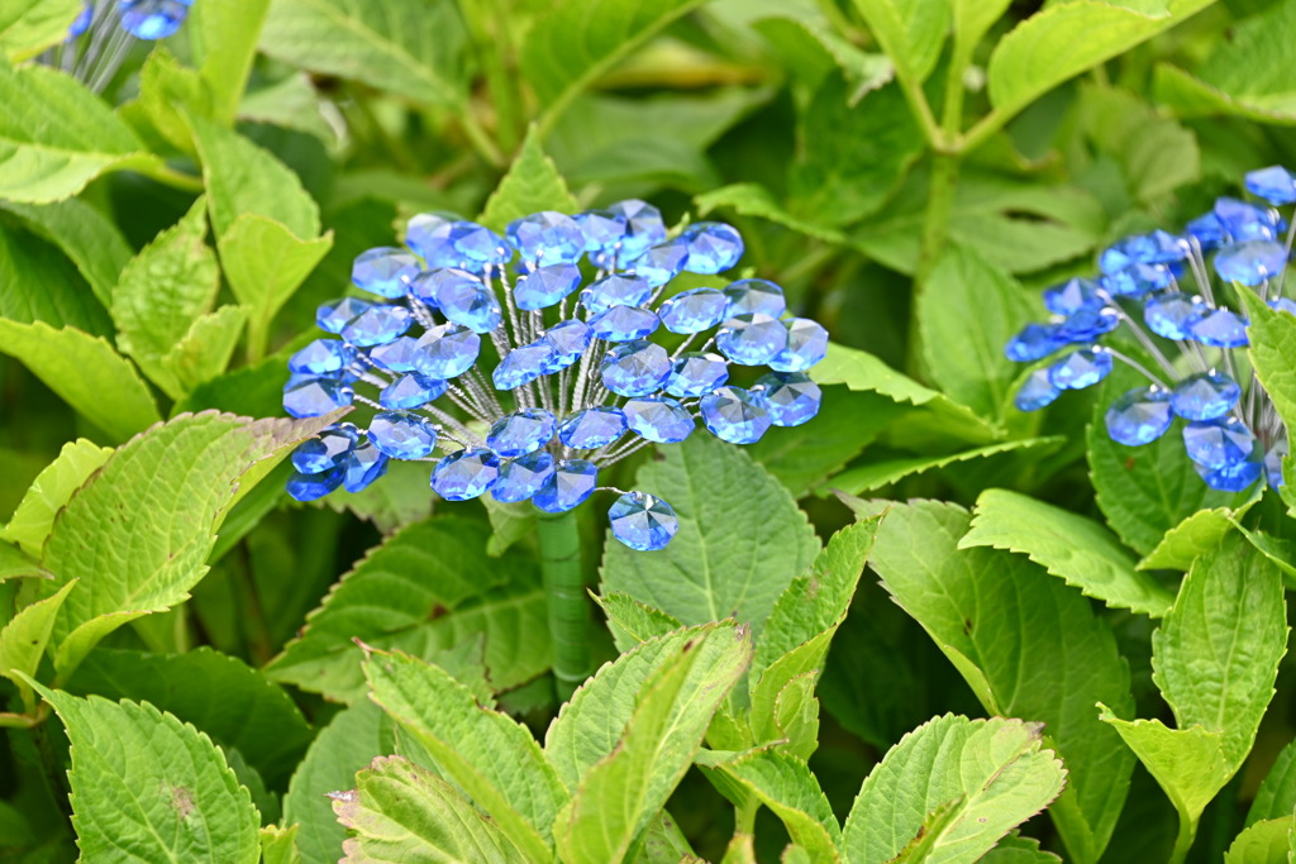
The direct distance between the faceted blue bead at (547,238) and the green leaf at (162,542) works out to 12.0cm.
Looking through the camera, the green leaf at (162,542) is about 48.8cm away.
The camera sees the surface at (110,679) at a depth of 51.9cm.
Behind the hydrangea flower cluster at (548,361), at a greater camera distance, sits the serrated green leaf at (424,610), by 9.3cm.
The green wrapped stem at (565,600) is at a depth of 50.4cm.
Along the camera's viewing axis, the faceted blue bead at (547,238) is 48.7cm out.
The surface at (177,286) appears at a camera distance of 54.7cm.
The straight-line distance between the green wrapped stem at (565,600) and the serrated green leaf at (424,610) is 5.8cm.
